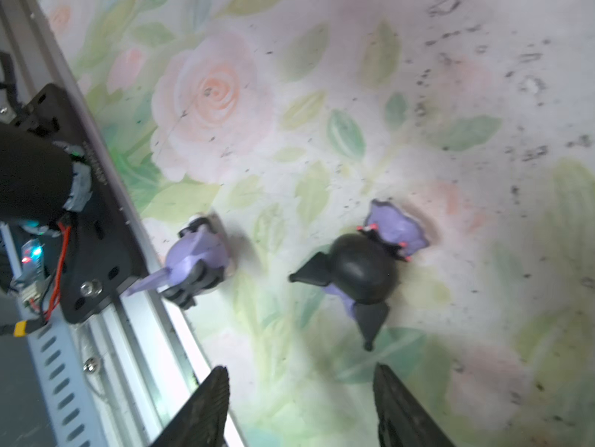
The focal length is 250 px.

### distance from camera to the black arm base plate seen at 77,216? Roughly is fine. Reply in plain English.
Approximately 20 cm.

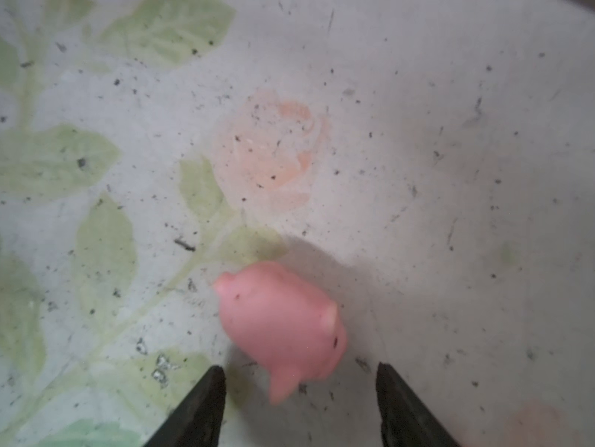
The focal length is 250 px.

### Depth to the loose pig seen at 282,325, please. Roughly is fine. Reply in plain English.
Its depth is about 8 cm.

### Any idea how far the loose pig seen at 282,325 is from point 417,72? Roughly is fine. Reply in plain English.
Approximately 11 cm.

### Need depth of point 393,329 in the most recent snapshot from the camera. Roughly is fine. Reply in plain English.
Depth: 10 cm.

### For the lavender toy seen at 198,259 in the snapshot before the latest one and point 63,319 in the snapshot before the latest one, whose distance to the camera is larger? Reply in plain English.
Probably point 63,319 in the snapshot before the latest one.

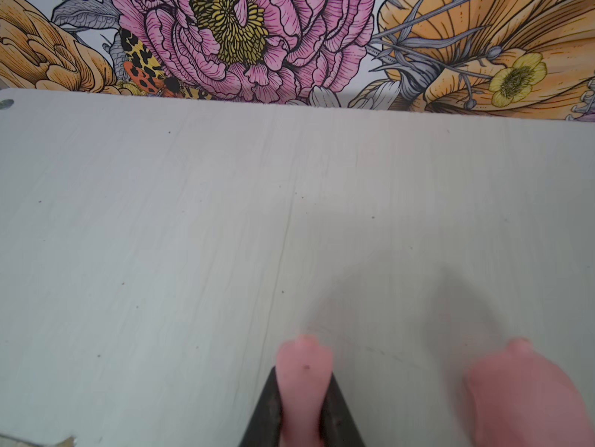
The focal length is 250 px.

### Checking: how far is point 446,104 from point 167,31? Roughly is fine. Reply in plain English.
I'd say 41 cm.

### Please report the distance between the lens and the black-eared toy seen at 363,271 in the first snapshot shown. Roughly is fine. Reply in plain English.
Close to 11 cm.

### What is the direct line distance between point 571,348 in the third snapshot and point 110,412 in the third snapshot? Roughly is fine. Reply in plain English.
The distance is about 19 cm.

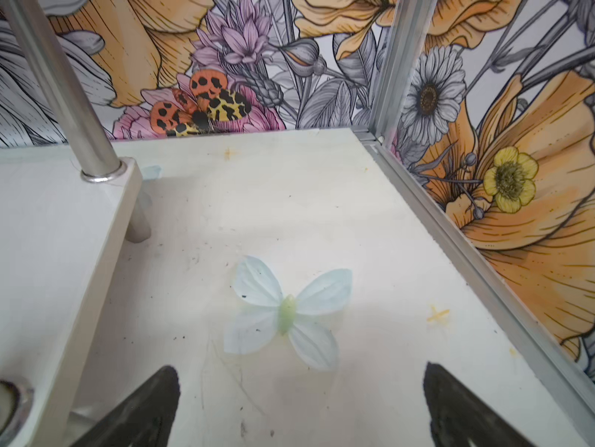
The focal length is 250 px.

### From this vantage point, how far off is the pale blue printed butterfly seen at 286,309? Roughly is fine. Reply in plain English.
Around 20 cm.

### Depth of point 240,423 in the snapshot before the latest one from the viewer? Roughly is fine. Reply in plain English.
10 cm from the camera.

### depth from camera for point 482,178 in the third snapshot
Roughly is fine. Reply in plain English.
The depth is 14 cm.

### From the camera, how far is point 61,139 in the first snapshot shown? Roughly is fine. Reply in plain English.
I'd estimate 22 cm.

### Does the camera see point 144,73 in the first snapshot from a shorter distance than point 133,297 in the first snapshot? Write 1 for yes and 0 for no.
0

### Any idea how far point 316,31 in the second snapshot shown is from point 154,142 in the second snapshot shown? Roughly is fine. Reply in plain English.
Close to 8 cm.

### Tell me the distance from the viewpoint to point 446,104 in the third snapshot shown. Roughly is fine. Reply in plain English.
Approximately 37 cm.

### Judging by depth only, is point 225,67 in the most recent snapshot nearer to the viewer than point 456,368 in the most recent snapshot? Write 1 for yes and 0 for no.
0

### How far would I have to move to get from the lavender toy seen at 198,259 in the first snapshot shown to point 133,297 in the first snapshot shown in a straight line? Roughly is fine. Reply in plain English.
Estimated: 9 cm.

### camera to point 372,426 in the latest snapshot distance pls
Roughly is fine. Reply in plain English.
I'd say 15 cm.

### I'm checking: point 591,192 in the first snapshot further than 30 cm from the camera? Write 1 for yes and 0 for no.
0

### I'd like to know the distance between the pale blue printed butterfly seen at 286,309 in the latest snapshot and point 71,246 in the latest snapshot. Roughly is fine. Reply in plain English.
I'd say 14 cm.

